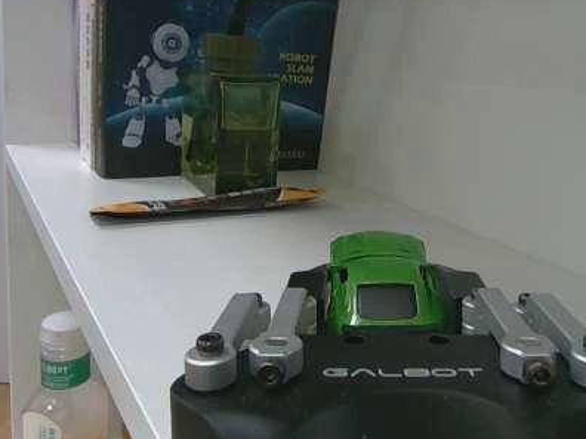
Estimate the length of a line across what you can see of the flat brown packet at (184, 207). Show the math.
Real span ~ 14.8 cm
Endpoints: (92, 216), (318, 194)
Span in pixels = sqrt((318 - 92)**2 + (216 - 194)**2) = 227 px
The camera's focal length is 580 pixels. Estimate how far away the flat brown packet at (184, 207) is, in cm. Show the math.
Depth = focal length * real span / span in pixels = 580 * 14.8 / 227 = 37.8 cm
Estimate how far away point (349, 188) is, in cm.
48.0
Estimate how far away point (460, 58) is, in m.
0.39
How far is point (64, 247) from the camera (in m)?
0.30
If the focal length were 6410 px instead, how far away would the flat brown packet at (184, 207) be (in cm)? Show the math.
Depth = focal length * real span / span in pixels = 6410 * 14.8 / 227 = 417.9 cm
